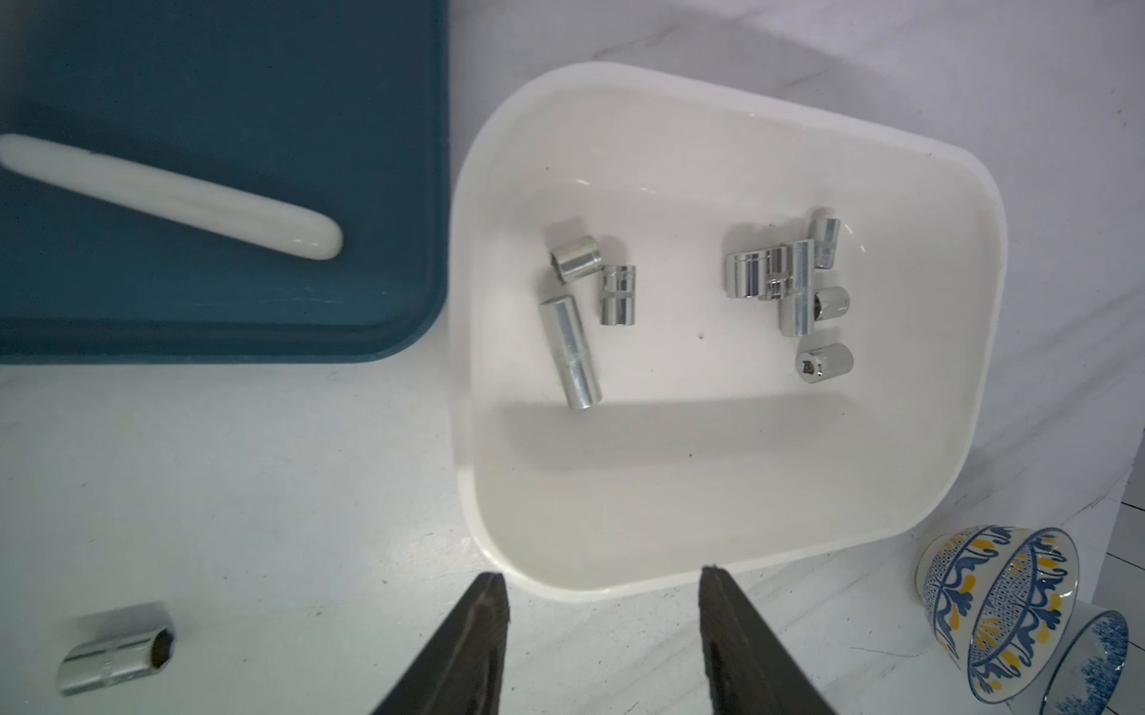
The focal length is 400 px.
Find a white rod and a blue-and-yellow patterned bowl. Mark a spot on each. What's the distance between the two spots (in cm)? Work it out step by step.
White rod: pixel (174, 198), depth ~ 12.5 cm
Blue-and-yellow patterned bowl: pixel (1004, 600), depth ~ 29.9 cm
Offset across the image ~ 49.1 cm
Depth offset = 29.9 - 12.5 = 17.4 cm
Total distance = sqrt(offset across the image**2 + depth offset**2) = sqrt(49.1**2 + 17.4**2) = 52.1 cm
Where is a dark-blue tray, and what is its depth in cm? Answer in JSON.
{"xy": [247, 277], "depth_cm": 14.5}
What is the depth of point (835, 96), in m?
0.213
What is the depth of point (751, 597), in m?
0.263
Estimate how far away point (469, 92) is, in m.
0.158
